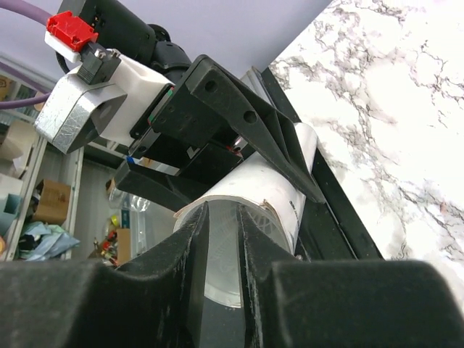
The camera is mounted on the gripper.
Along the tool axis, the white tube at pixel (254, 185) sits beyond the tool tip by 0.7 in.
Centering the tool tip on the white tube at pixel (254, 185) calls for a sideways translation of 0.7 in to the right.
